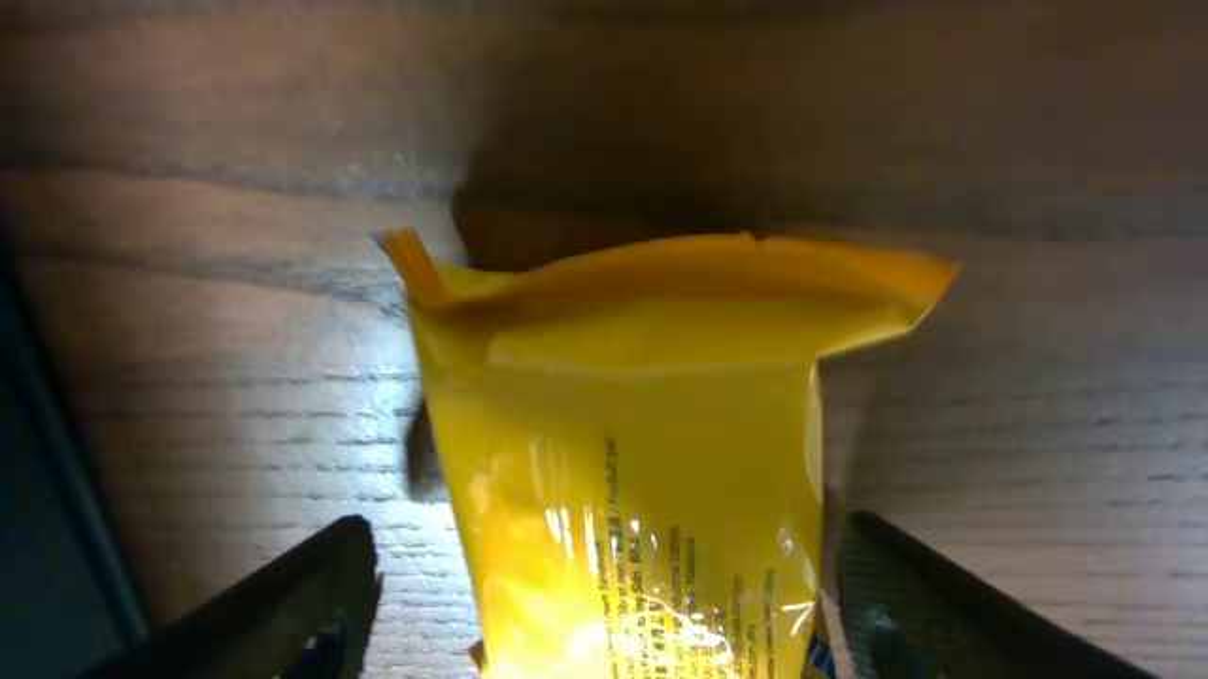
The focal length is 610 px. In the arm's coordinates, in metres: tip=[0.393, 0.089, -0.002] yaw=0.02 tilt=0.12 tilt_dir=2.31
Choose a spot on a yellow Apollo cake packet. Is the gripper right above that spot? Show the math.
Yellow Apollo cake packet: pixel (618, 361)
Where the gripper would land: (597, 561)
Error right in the image ≈ 0.004 m
Error up in the image ≈ 0.040 m
Image right, in the arm's axes = (cos(yaw), sin(yaw)) = (cos(0.02), sin(0.02)) = (1.000, 0.020)
Image up, in the arm's axes = (-sin(yaw), cos(yaw)) = (-0.020, 1.000)
Move = error right * image right + error up * image up = 0.004 * (1.000, 0.020) + 0.040 * (-0.020, 1.000) = (0.003, 0.040) m
New position = tip + move = (0.393, 0.089) + (0.003, 0.040) = (0.396, 0.129) m
Distance to move = sqrt(0.003^2 + 0.040^2) = 0.040 m
Lined up (within 0.02 m)? 0.040 >= 0.02, so no
